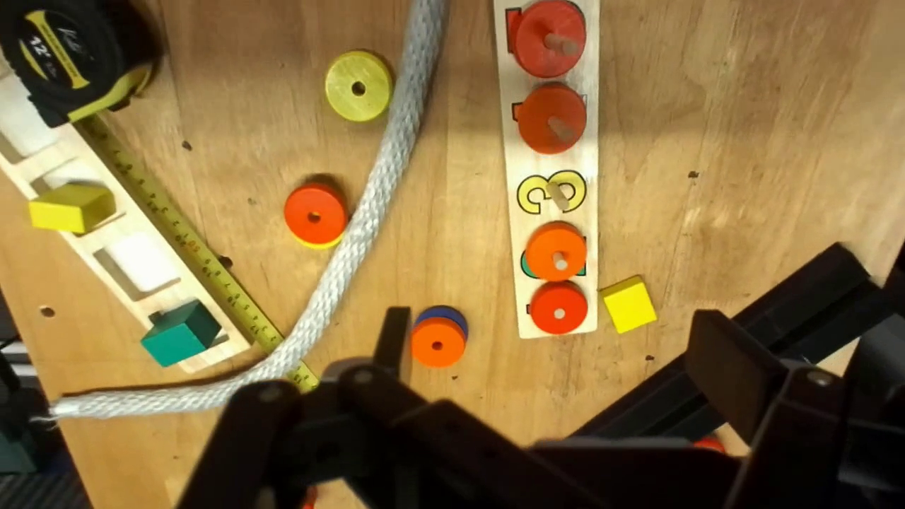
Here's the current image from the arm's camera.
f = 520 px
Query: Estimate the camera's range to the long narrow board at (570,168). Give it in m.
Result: 0.302 m.
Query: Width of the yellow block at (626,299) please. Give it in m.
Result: 0.028 m.
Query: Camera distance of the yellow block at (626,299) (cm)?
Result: 34.5 cm.
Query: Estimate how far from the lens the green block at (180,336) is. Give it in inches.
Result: 12.8 in.
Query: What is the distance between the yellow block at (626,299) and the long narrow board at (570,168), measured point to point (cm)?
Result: 10.2 cm.
